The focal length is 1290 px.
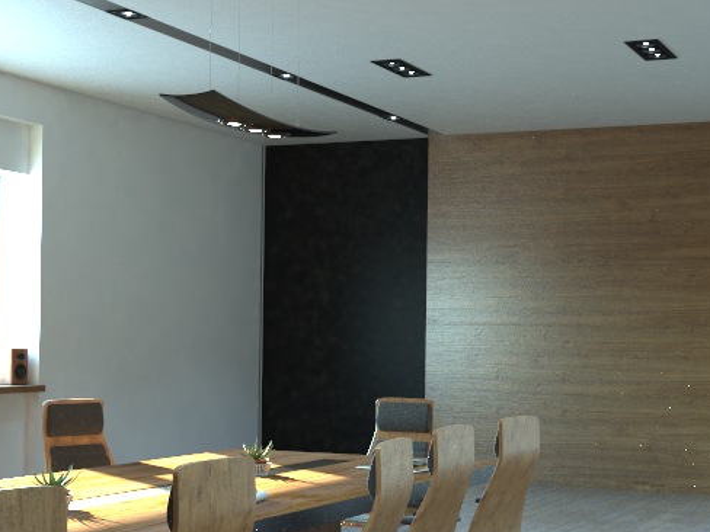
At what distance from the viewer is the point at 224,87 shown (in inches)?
461

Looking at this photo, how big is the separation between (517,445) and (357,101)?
21.6 ft

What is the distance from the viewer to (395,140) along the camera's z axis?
14.3m

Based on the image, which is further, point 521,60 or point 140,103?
point 140,103

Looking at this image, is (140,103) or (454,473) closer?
(454,473)

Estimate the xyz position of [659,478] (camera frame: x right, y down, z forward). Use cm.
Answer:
(306, 214, 1265)

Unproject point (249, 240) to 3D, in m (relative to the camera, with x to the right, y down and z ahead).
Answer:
(-1.18, -0.28, 14.79)

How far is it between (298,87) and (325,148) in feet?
10.3

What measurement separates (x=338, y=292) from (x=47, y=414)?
736cm

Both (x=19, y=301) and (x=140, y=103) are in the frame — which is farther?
(x=140, y=103)

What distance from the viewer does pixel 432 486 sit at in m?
5.19

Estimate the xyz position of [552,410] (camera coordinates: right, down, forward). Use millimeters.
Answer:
(2045, 1502, 13212)

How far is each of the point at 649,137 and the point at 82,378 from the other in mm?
6019

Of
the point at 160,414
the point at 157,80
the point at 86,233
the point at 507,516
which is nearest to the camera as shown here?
the point at 507,516

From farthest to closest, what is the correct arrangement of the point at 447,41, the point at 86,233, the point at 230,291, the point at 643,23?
the point at 230,291 > the point at 86,233 > the point at 447,41 > the point at 643,23

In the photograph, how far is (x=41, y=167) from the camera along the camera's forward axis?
1175cm

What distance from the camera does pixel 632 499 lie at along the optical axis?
12030 mm

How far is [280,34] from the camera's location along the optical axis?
31.5 feet

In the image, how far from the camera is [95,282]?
12359 mm

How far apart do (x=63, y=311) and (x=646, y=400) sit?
5698mm

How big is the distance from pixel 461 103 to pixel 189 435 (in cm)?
456

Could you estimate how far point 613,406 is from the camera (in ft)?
42.4

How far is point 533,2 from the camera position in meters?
8.48
